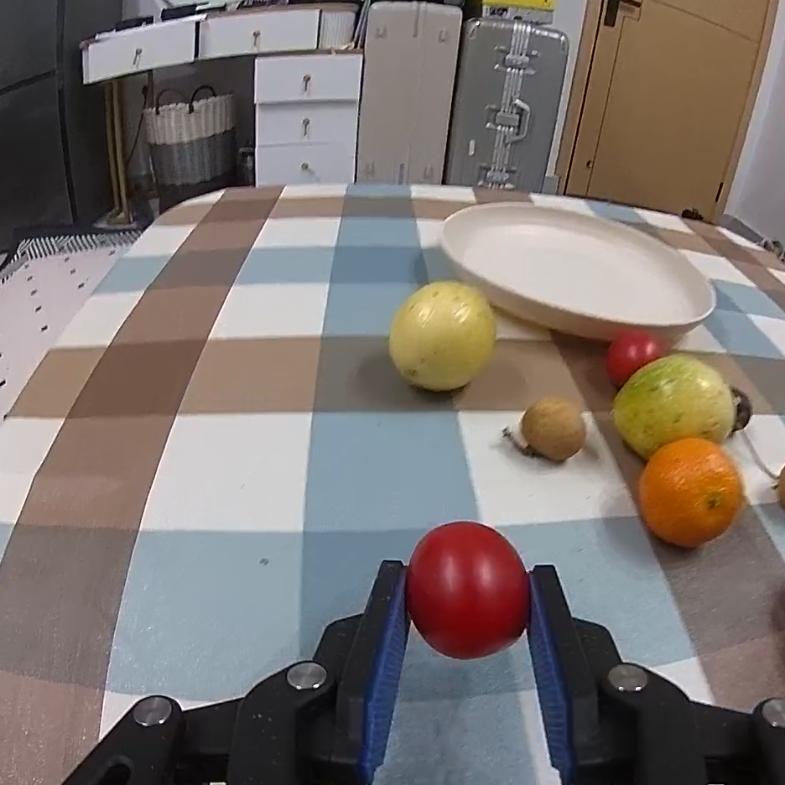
Input: If the yellow fruit at (440, 335) and the red tomato at (467, 600) swapped places, would the yellow fruit at (440, 335) end up closer to the camera than it is now?
Output: yes
Input: Zoomed in at the bottom of this image and scrolling up, which of the yellow fruit at (440, 335) or the red tomato at (467, 600) comes into view first?
Output: the red tomato
